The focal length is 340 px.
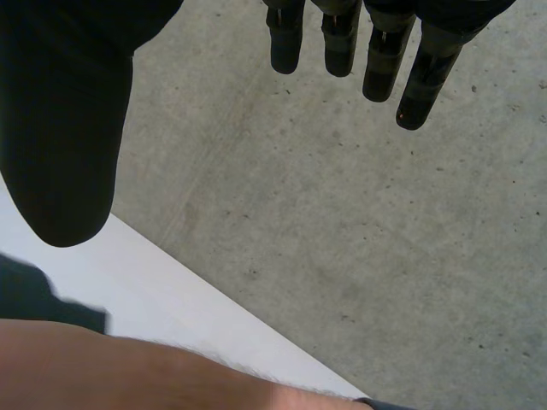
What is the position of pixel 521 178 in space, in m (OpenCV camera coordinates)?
(0.442, -0.042, 0.587)

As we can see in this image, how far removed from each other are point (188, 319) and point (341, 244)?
1.037 ft

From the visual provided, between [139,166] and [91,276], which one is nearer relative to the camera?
[91,276]

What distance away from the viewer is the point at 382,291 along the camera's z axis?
65.2cm

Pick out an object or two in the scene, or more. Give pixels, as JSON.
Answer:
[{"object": "dark shorts", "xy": [34, 295]}]

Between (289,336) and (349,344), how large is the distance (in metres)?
0.123

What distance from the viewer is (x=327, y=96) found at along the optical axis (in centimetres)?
65.1

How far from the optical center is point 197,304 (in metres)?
0.630

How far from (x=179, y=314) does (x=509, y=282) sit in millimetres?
590

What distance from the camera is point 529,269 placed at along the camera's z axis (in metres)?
0.594

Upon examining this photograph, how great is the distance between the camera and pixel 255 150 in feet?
2.255

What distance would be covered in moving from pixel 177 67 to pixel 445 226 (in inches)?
24.56

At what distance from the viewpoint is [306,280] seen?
68.2 cm

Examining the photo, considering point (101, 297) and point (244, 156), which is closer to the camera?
point (101, 297)

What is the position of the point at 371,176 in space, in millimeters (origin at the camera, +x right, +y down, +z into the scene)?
(192, -49, 643)

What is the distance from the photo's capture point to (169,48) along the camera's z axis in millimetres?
711

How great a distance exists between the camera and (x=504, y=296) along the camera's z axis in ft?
1.987
